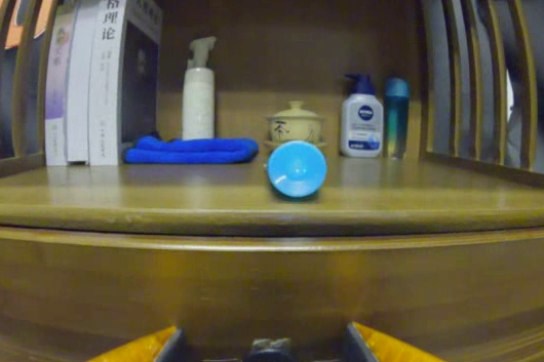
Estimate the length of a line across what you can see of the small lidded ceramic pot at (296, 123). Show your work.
True size ≈ 7.1 cm
Opposite edges: (268, 122), (322, 125)
Size in pixels = √((322 - 268)² + (125 - 122)²) = 54 px
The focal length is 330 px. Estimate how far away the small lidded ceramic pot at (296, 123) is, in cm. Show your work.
Depth = focal length · true size / size in pixels = 330 · 7.1 / 54 = 43.4 cm
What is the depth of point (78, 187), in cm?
20.1
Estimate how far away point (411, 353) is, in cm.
10.8
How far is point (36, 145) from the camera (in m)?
0.32
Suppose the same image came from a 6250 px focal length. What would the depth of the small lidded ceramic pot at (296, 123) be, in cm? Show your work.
Depth = focal length · true size / size in pixels = 6250 · 7.1 / 54 = 821.8 cm
